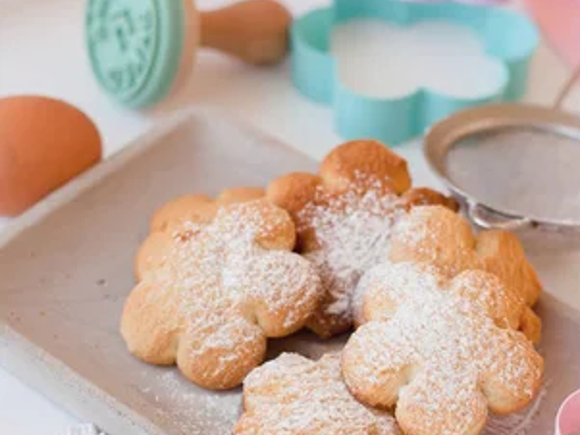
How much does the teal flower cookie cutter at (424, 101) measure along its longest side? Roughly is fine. 96 mm
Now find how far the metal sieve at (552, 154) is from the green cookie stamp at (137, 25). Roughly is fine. 165 mm
